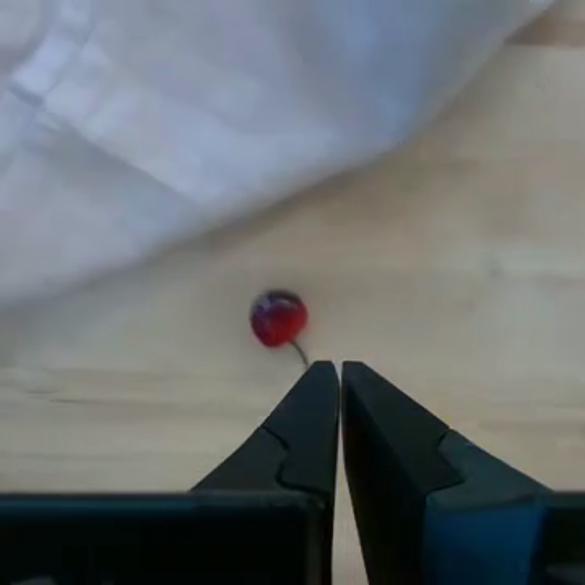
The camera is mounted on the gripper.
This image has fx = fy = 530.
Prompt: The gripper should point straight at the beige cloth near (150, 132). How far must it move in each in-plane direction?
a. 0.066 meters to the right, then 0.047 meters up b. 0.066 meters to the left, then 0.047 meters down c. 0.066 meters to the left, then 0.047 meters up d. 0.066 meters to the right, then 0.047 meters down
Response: c

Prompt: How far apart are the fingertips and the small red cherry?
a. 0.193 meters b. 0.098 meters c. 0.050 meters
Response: b

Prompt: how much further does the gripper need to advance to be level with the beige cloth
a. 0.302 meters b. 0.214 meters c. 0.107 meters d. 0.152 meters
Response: c

